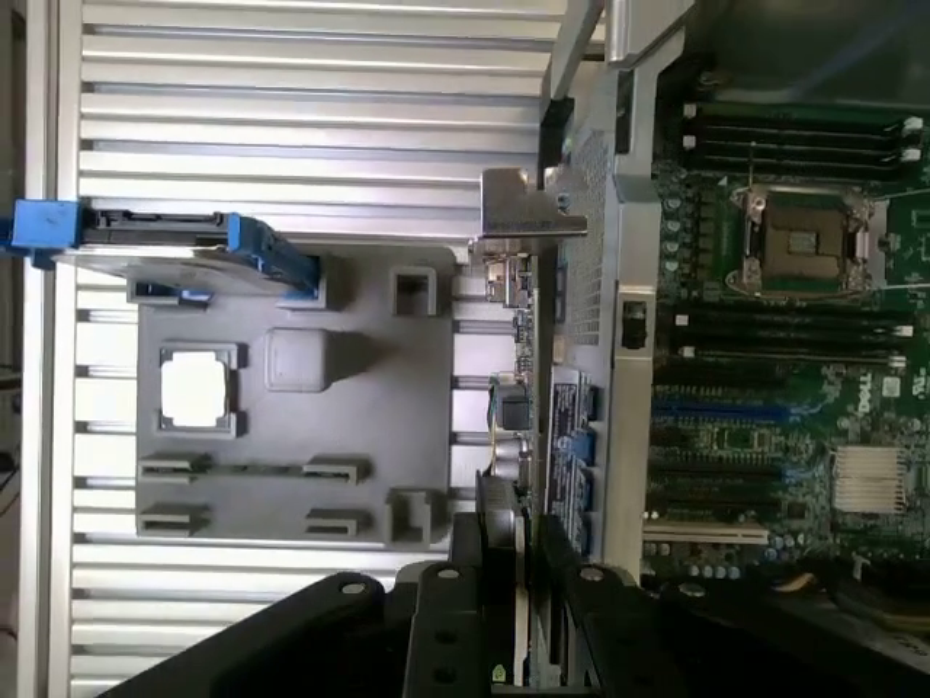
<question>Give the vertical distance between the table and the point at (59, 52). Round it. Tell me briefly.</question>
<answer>It's 0.00 meters up.</answer>
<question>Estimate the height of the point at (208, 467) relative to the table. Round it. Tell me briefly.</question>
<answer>Its height is 0.02 meters.</answer>
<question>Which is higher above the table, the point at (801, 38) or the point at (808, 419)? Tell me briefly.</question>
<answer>It's the point at (801, 38).</answer>
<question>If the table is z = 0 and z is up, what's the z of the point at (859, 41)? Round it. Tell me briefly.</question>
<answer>It's 0.09 meters up.</answer>
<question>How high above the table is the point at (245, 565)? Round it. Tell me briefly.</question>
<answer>Its height is 0.00 meters.</answer>
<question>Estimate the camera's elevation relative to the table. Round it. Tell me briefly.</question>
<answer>It's 0.40 meters up.</answer>
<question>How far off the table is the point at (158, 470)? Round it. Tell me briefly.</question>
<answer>It's 0.03 meters up.</answer>
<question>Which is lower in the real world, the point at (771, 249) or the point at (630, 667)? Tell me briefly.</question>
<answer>The point at (771, 249) is lower.</answer>
